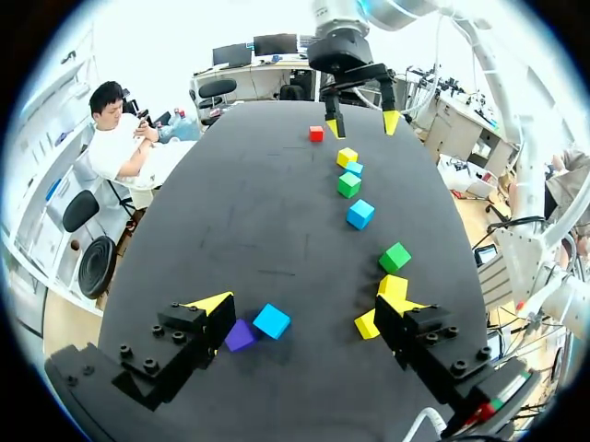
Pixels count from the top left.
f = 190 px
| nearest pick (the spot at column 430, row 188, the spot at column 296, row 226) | the spot at column 296, row 226 |
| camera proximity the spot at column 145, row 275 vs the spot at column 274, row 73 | the spot at column 145, row 275 |
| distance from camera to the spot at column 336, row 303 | 23.5 centimetres |
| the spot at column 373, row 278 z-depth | 25.5 centimetres |
